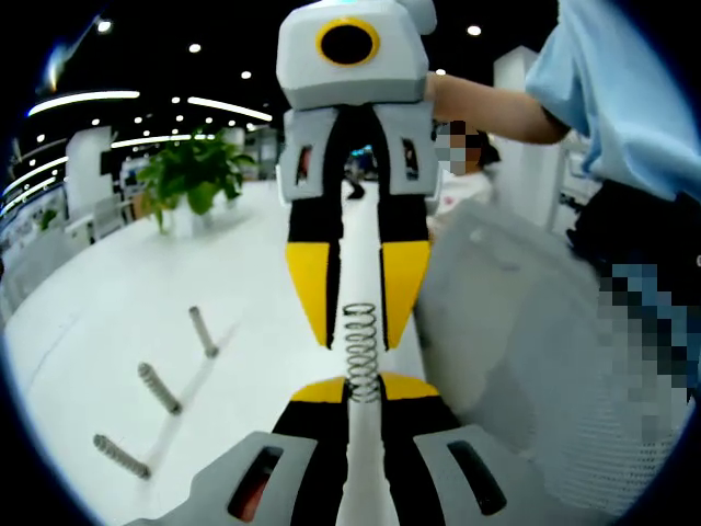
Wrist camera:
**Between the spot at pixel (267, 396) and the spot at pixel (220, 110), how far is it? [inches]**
Roughly 234.3 in.

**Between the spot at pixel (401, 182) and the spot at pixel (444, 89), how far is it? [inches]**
Roughly 7.2 in.

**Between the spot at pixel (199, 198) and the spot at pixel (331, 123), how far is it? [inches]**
Roughly 20.5 in.

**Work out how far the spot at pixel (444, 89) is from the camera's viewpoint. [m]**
Roughly 0.178 m.

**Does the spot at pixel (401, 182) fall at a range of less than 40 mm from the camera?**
No.

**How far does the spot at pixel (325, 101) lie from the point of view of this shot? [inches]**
Roughly 4.0 in.

